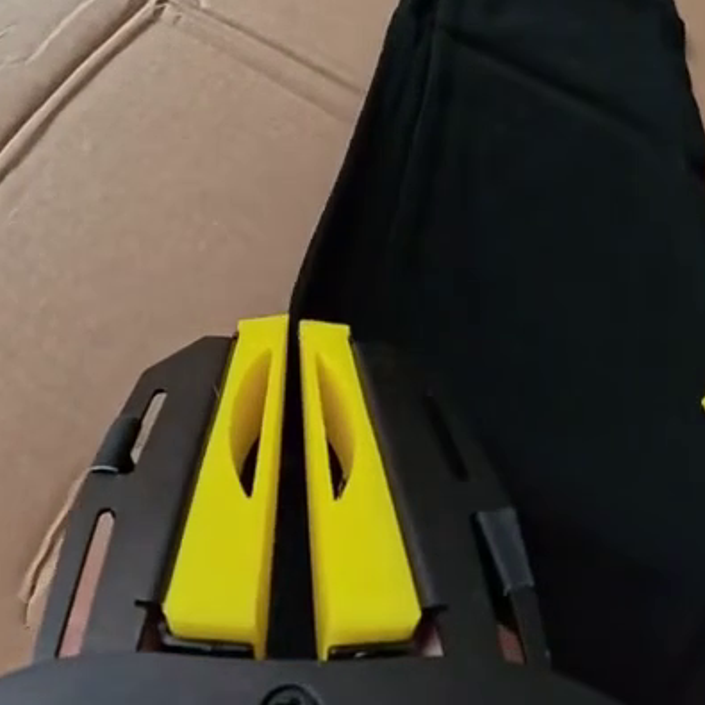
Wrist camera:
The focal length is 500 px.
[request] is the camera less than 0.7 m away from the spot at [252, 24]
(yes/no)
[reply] yes
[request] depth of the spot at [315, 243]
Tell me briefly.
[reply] Somewhere near 0.257 m.
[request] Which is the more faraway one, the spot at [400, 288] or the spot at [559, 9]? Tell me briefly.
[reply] It would be the spot at [559, 9].
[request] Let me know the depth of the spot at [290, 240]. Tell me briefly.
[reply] 0.260 m.
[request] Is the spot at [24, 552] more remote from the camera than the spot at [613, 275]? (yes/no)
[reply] no
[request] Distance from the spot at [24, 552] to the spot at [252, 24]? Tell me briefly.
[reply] Roughly 0.336 m in a straight line.
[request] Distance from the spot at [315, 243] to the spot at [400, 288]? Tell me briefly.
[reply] Estimated: 0.051 m.
